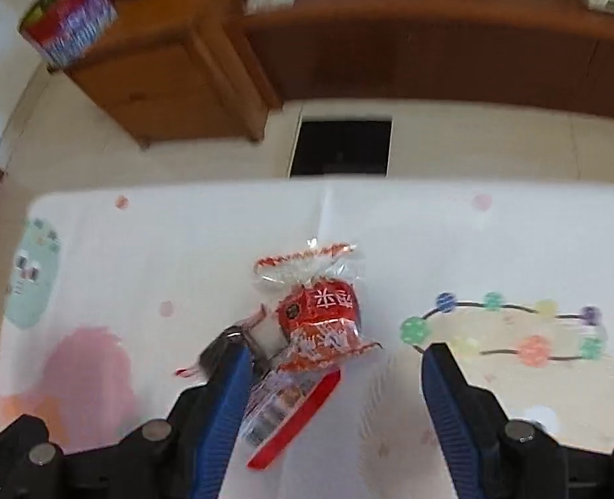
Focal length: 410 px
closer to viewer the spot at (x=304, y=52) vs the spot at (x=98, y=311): the spot at (x=98, y=311)
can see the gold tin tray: false
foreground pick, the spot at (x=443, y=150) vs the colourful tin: the colourful tin
